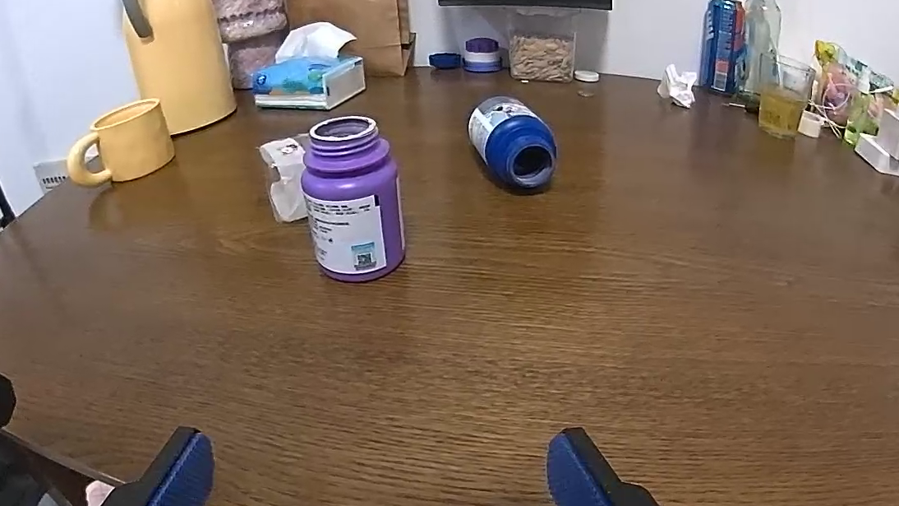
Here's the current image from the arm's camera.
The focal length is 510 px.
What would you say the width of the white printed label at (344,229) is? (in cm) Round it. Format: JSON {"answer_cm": 5}
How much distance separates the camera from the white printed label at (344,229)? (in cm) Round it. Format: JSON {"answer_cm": 31}
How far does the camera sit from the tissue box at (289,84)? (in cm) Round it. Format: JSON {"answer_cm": 64}
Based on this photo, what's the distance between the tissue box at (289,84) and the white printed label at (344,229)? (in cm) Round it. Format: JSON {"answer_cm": 43}
